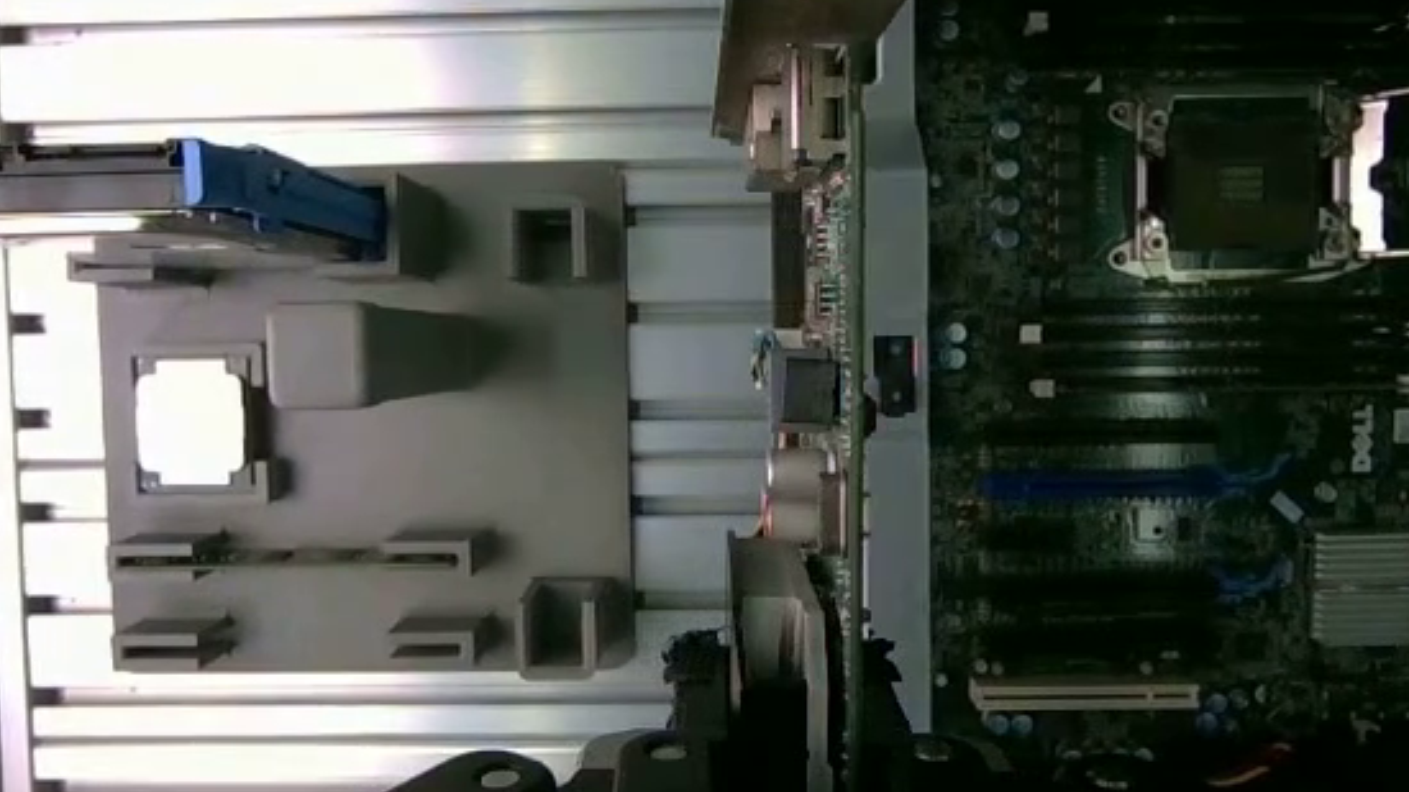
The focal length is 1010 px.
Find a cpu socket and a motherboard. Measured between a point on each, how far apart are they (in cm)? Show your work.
Cpu socket: at (1236, 193), depth ≈ 38.5 cm
Motherboard: at (1236, 326), depth ≈ 38.8 cm
Offset across the image ≈ 5.1 cm
Depth offset = 38.8 - 38.5 = 0.3 cm
Total distance = sqrt(offset across the image^2 + depth offset^2) = sqrt(5.1^2 + 0.3^2) = 5.1 cm
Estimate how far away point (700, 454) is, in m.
0.42
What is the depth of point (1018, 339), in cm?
38.6
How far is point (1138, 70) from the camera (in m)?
0.38
